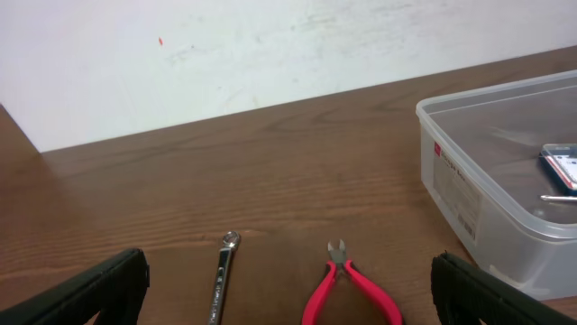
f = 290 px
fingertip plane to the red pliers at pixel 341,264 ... 13.7 cm
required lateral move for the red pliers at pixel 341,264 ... right
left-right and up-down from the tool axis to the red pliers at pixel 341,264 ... 4.9 cm to the right, 13.7 cm down
